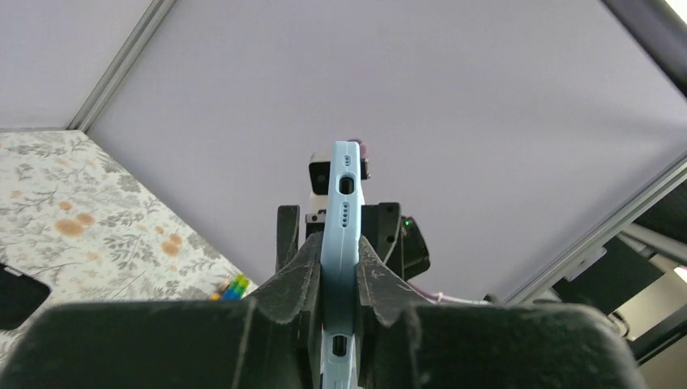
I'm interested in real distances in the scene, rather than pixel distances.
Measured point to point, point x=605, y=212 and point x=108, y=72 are 45.5 inches apart.
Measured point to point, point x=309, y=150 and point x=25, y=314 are 21.6 inches apart.
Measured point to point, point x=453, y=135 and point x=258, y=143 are 17.2 inches apart.
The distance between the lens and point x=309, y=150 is 31.4 inches.
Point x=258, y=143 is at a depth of 31.7 inches.
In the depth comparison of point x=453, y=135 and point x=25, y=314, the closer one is point x=25, y=314.
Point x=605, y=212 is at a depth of 30.4 inches.
